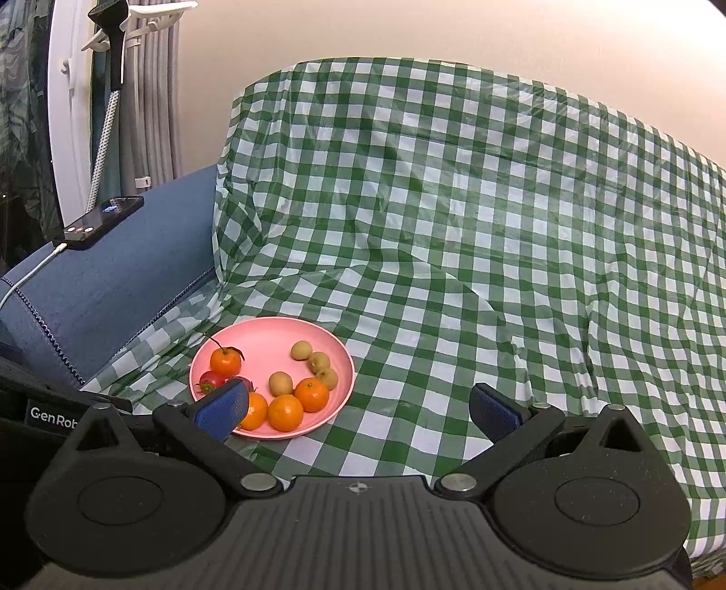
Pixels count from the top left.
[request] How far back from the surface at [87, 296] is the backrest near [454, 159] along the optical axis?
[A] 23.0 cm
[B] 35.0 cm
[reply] B
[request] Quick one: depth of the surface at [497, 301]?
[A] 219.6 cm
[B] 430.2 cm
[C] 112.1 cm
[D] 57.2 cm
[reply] D
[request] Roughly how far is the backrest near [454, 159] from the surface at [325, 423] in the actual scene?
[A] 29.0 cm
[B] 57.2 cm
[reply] B
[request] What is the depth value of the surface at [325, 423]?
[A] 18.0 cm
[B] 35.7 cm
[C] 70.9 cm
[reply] B
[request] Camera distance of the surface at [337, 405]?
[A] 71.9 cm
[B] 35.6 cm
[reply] B
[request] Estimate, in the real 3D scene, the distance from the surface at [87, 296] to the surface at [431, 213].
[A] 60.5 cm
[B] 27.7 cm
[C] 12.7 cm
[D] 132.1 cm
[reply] A
